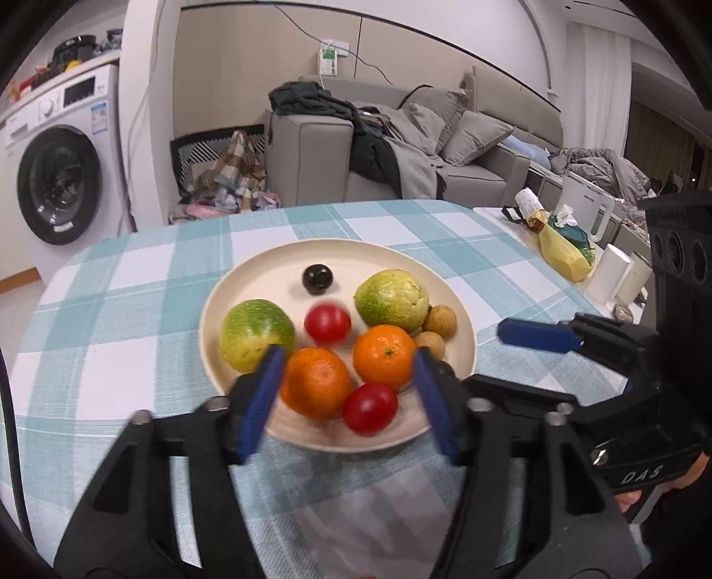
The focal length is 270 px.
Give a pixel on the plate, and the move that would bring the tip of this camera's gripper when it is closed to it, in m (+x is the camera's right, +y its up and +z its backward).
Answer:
(463, 325), offset (0.088, -0.001, -0.063)

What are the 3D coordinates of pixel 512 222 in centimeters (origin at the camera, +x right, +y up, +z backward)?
(49.5, 17.0, -71.0)

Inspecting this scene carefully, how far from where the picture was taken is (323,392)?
0.425 ft

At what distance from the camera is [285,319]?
15.4 cm

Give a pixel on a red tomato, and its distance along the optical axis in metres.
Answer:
[327,324], 0.169 metres

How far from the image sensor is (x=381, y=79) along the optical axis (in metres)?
1.35

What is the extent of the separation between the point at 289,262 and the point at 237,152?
4.136ft

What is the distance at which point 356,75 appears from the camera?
128.3 cm

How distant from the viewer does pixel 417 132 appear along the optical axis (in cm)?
108.3

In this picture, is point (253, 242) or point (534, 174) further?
point (534, 174)

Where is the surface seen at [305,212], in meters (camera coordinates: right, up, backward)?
(-0.061, 0.092, -0.371)

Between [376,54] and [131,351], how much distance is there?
1.79 m

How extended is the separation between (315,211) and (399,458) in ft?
1.07

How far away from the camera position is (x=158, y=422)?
62mm

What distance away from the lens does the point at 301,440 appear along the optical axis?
118mm

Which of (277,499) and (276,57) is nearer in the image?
(277,499)

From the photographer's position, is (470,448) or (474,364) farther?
(474,364)

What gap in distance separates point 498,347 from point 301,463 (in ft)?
0.60

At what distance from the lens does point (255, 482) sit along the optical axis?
11.2cm
